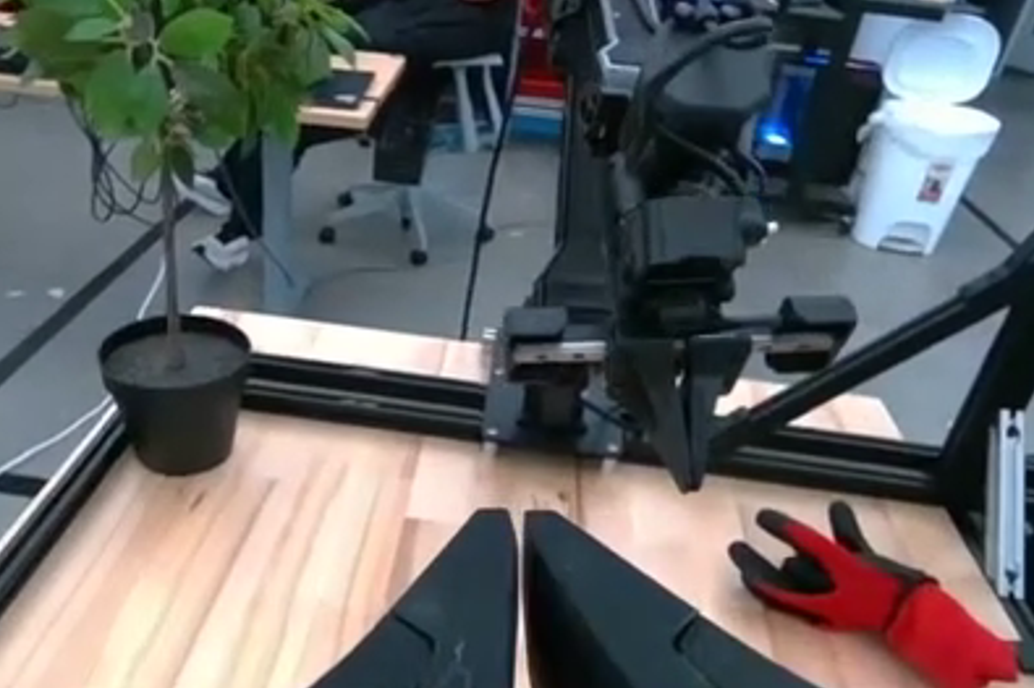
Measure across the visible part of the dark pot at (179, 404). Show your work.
True size ≈ 9.9 cm
Opposite edges: (111, 396), (242, 396)
Apparent size = 242 − 111 = 131 px
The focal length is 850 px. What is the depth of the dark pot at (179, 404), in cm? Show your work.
Depth = focal length × true size ÷ apparent size = 850 × 9.9 ÷ 131 = 64.2 cm
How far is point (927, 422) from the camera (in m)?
2.39
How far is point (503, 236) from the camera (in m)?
3.51
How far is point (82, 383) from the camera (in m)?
2.31
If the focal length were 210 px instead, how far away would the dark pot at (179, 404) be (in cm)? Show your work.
Depth = focal length × true size ÷ apparent size = 210 × 9.9 ÷ 131 = 15.9 cm
